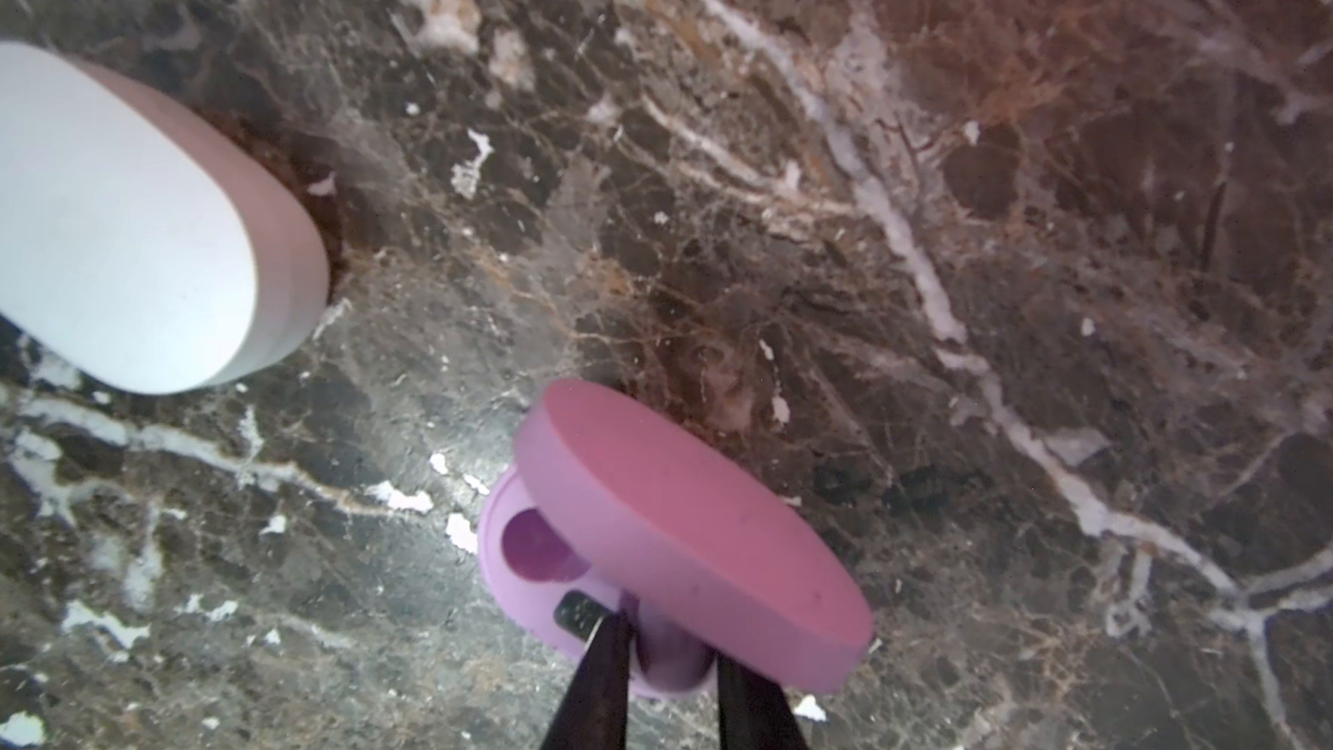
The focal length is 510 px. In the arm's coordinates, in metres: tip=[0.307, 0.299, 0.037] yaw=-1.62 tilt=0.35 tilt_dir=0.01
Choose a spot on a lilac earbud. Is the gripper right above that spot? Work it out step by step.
Lilac earbud: at (672, 671)
Spot straight below the gripper: (663, 640)
Gap right in the image: about 0.002 m
Gap up in the image: about -0.003 m
Image right, in the arm's axes = (cos(yaw), sin(yaw)) = (cos(-1.62), sin(-1.62)) = (-0.049, -0.999)
Image up, in the arm's axes = (-sin(yaw), cos(yaw)) = (0.999, -0.049)
Move = gap right * image right + gap up * image up = 0.002 * (-0.049, -0.999) + (-0.003) * (0.999, -0.049) = (-0.003, -0.002) m
Target = tip + move = (0.307, 0.299) + (-0.003, -0.002) = (0.304, 0.297) m
Length of the move = sqrt((-0.003)^2 + (-0.002)^2) = 0.004 m
Lined up (within 0.02 m)? 0.004 < 0.02, so yes
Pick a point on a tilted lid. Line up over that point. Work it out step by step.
Tilted lid: at (687, 531)
Spot straight below the gripper: (663, 640)
Gap right in the image: about 0.003 m
Gap up in the image: about 0.034 m
Image right, in the arm's axes = (cos(yaw), sin(yaw)) = (cos(-1.62), sin(-1.62)) = (-0.049, -0.999)
Image up, in the arm's axes = (-sin(yaw), cos(yaw)) = (0.999, -0.049)
Move = gap right * image right + gap up * image up = 0.003 * (-0.049, -0.999) + 0.034 * (0.999, -0.049) = (0.034, -0.005) m
Target = tip + move = (0.307, 0.299) + (0.034, -0.005) = (0.341, 0.294) m
Length of the move = sqrt(0.034^2 + (-0.005)^2) = 0.034 m
Lined up before moving (within 0.02 m)? 0.034 >= 0.02, so no
